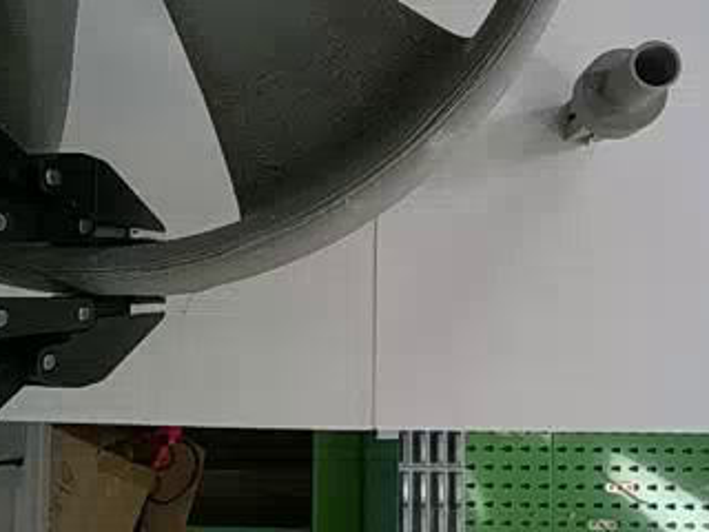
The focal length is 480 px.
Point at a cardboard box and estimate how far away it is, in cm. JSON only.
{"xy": [96, 477], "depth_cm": 74.3}
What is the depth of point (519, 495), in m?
1.248
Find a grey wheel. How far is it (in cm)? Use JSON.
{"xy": [326, 211], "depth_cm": 11.9}
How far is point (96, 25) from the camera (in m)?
0.471
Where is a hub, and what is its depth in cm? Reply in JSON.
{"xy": [621, 94], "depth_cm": 35.9}
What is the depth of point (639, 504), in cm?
124.7
